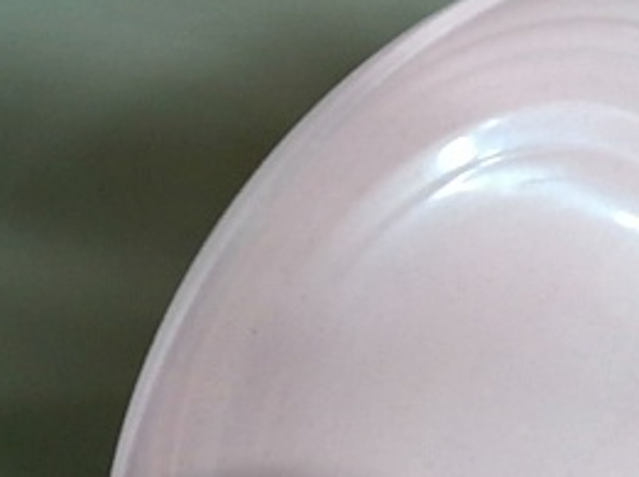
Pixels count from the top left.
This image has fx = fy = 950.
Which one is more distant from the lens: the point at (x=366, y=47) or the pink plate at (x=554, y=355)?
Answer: the point at (x=366, y=47)
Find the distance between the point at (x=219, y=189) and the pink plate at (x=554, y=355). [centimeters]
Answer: 9.6 cm
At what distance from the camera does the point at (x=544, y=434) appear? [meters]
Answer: 0.227 m
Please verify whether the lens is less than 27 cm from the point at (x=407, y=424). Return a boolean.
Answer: true
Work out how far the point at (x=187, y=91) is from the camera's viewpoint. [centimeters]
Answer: 24.9 cm
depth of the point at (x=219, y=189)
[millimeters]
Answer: 259 mm
